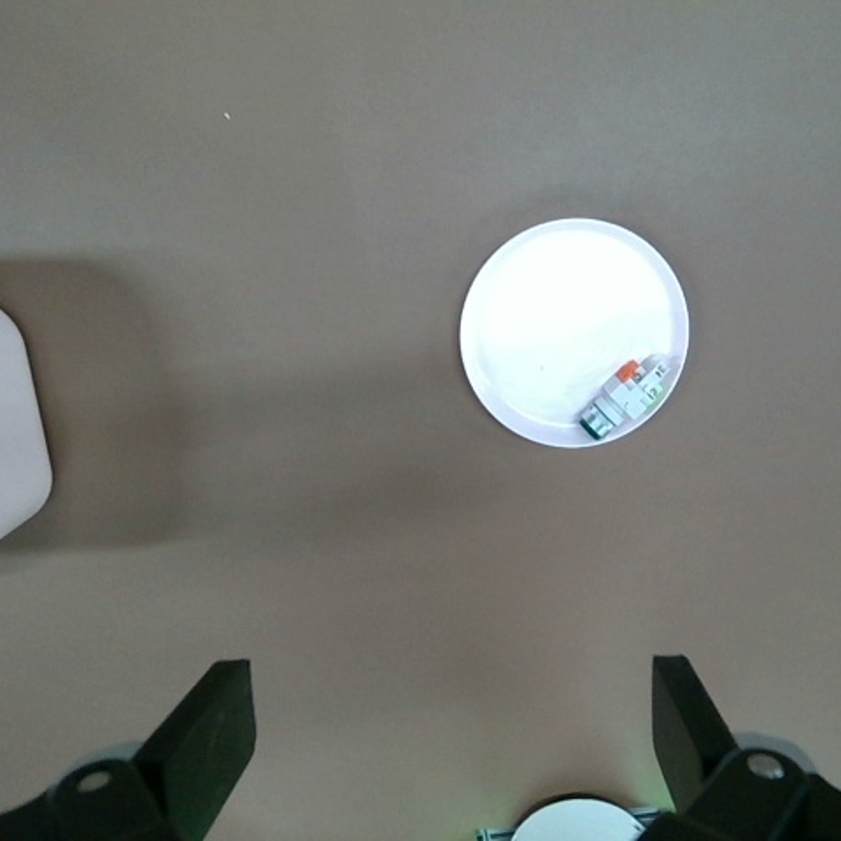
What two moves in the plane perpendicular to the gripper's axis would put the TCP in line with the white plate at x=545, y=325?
Right: 54 mm, up: 94 mm

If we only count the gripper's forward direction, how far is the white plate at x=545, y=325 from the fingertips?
409 mm

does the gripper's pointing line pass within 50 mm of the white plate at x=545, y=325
No

